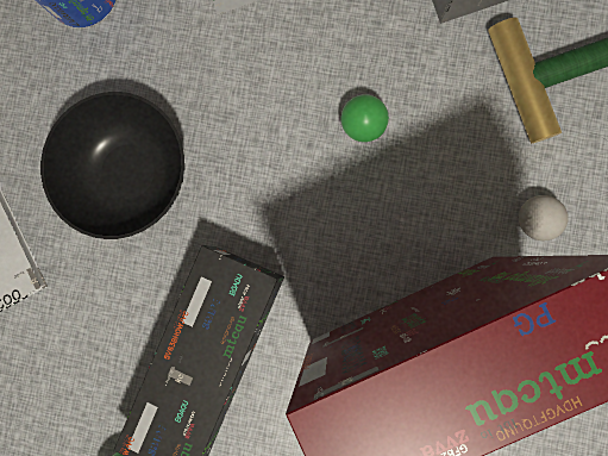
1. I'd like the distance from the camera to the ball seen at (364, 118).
58.9 cm.
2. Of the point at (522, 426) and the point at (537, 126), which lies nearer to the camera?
The point at (522, 426).
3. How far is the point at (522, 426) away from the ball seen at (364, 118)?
33.0 cm.
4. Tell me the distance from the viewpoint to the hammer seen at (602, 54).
59.9 cm.
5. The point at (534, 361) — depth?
32.3 cm.
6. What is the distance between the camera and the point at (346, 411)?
32.6 cm.
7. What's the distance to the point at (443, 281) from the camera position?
60.3 cm.
